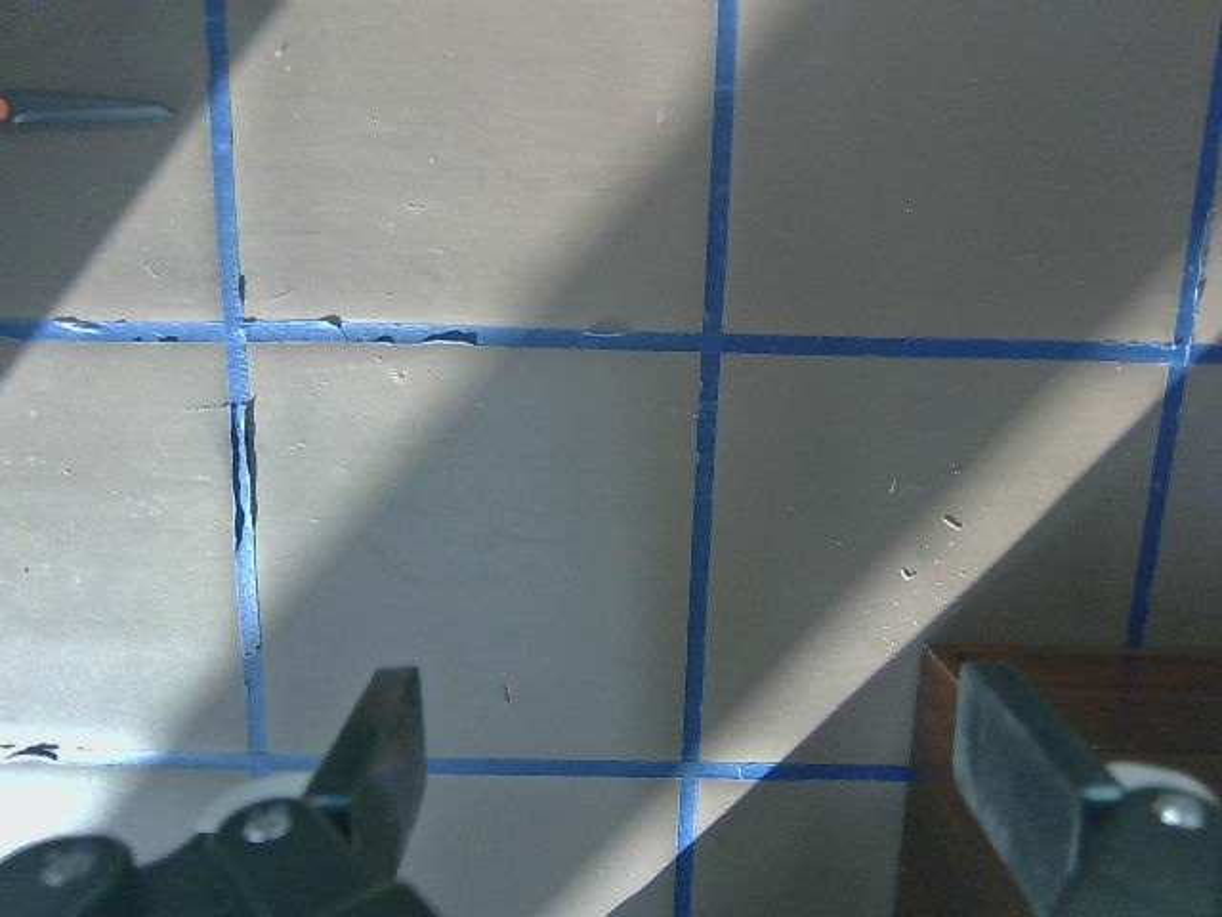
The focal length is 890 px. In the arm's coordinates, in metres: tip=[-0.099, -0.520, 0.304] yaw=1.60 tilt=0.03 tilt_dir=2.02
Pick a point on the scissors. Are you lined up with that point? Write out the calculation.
Scissors: at (23, 109)
Where the gripper would land: (645, 419)
Error right in the image ≈ -0.291 m
Error up in the image ≈ 0.155 m
Image right, in the arm's axes = (cos(yaw), sin(yaw)) = (cos(1.60), sin(1.60)) = (-0.029, 1.000)
Image up, in the arm's axes = (-sin(yaw), cos(yaw)) = (-1.000, -0.029)
Move = error right · image right + error up · image up = -0.291 · (-0.029, 1.000) + 0.155 · (-1.000, -0.029) = (-0.147, -0.295) m
Goal = tip + move = (-0.099, -0.520) + (-0.147, -0.295) = (-0.246, -0.815) m
Length of the move = √((-0.147)² + (-0.295)²) = 0.330 m
Lined up (within 0.02 m)? 0.330 ≥ 0.02, so no
